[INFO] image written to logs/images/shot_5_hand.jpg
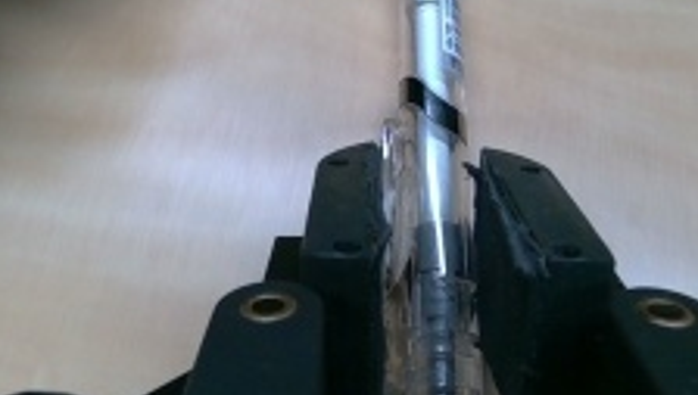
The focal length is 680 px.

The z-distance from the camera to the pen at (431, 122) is 10.2 centimetres.
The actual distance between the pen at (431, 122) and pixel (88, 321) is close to 6.3 centimetres.
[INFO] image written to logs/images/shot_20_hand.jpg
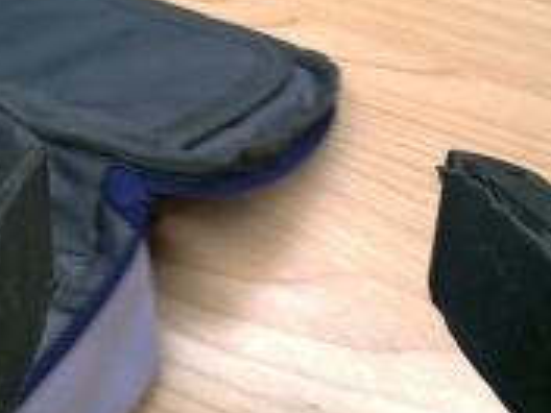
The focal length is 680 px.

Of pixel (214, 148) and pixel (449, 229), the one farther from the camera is pixel (214, 148).
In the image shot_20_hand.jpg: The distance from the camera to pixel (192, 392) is 18.8 centimetres.
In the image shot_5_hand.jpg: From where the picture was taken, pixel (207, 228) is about 11.7 centimetres away.
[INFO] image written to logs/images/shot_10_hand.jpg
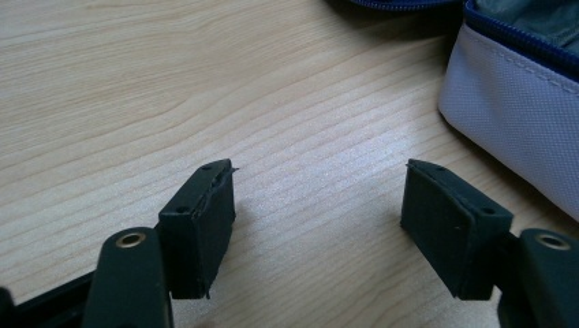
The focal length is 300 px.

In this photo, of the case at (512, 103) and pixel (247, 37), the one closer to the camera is the case at (512, 103).
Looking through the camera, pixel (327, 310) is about 9.4 centimetres away.
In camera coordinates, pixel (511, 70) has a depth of 9.9 centimetres.
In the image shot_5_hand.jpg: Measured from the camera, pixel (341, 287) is 7.5 centimetres away.
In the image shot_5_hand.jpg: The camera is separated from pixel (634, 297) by 7.3 centimetres.
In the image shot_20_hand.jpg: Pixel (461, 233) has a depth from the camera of 9.8 centimetres.
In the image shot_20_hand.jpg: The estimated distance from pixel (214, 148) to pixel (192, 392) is 6.7 centimetres.
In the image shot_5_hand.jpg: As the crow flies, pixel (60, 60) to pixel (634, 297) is 11.1 centimetres.
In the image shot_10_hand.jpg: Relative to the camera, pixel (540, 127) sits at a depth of 9.4 centimetres.
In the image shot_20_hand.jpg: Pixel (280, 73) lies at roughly 22.6 centimetres from the camera.
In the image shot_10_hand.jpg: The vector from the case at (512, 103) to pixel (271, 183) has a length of 9.0 centimetres.
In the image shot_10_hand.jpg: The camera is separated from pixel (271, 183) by 11.6 centimetres.
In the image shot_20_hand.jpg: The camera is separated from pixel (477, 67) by 26.3 centimetres.
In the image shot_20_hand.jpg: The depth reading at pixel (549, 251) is 8.2 centimetres.
